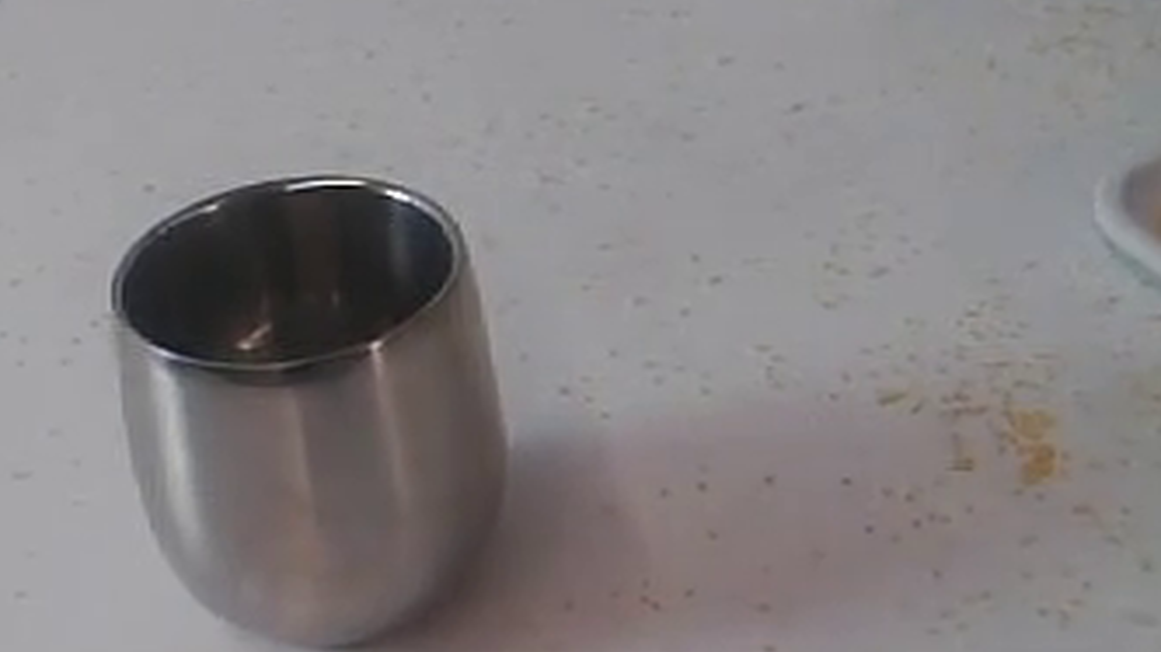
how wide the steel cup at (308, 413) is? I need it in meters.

Approximately 0.072 m.

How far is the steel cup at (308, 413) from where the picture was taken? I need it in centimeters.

Approximately 30.5 cm.

